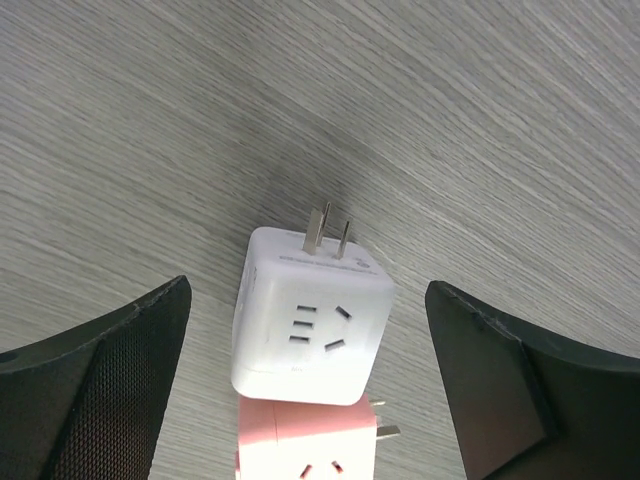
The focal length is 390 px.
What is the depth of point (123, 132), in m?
0.166
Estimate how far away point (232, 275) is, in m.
0.195
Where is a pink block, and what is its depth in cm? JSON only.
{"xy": [287, 440], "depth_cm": 15.8}
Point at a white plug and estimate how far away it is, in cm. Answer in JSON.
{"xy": [316, 295], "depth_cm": 14.2}
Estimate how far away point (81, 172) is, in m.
0.168
